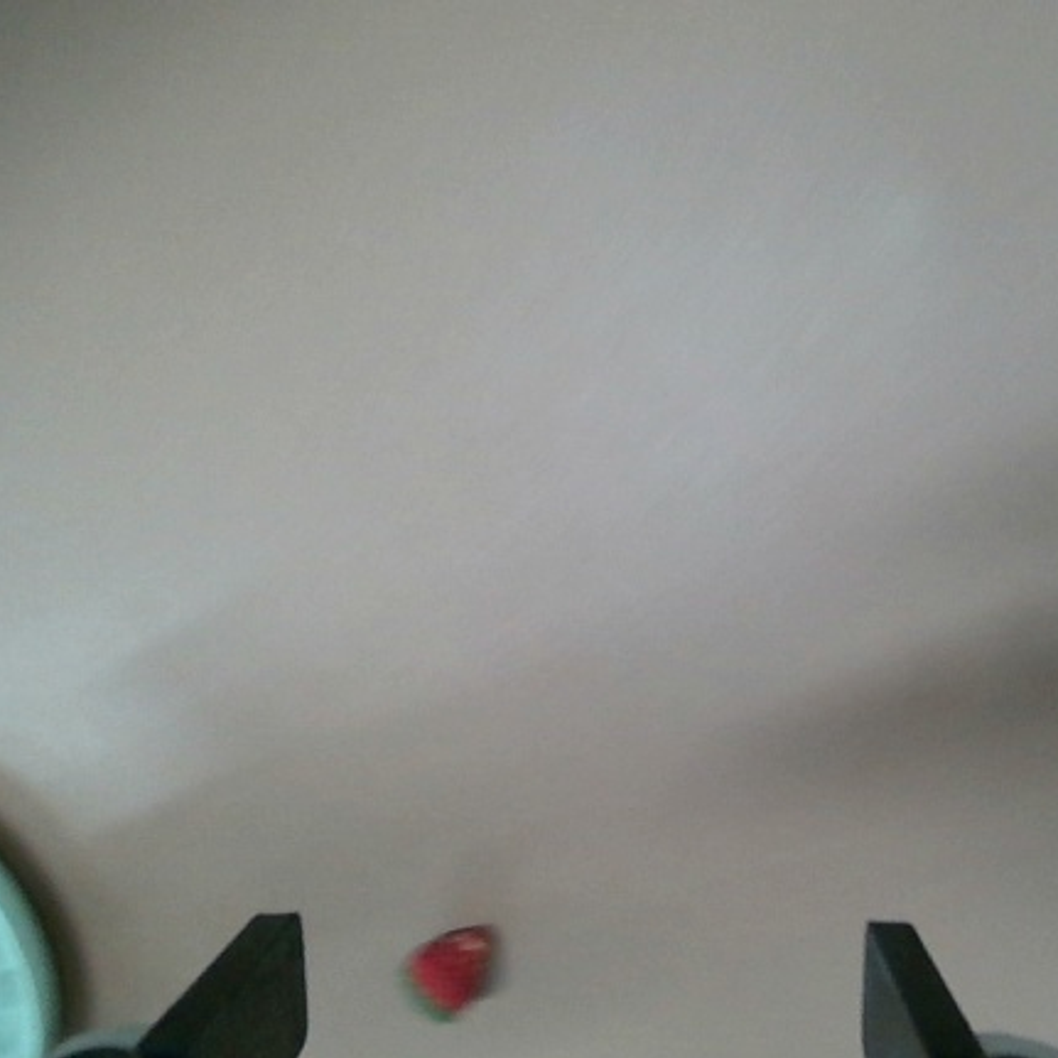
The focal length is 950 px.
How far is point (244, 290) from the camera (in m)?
0.351
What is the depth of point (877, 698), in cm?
31.0
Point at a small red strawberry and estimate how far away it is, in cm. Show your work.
Position in the image: (447, 968)
Endpoints: (415, 998), (496, 938)
Size in pixels = √((496 - 415)² + (998 - 938)²) = 101 px
Actual size ≈ 3.7 cm
Distance = focal length · actual size / size in pixels = 950 · 3.7 / 101 = 34.8 cm
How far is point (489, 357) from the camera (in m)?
0.326
